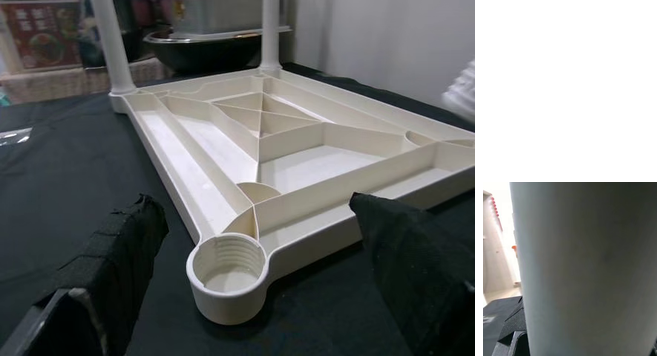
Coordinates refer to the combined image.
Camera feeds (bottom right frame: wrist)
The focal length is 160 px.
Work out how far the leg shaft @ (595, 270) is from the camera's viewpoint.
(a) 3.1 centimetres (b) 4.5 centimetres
(b) 4.5 centimetres
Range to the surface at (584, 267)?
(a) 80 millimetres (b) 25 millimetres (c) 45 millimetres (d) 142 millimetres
(c) 45 millimetres
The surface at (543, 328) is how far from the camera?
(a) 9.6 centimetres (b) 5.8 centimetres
(b) 5.8 centimetres
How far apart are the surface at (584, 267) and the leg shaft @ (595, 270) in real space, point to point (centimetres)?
0.3 centimetres
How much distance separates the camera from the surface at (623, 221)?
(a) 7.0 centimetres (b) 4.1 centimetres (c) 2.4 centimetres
(b) 4.1 centimetres
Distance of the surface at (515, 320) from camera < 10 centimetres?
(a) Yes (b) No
(a) Yes
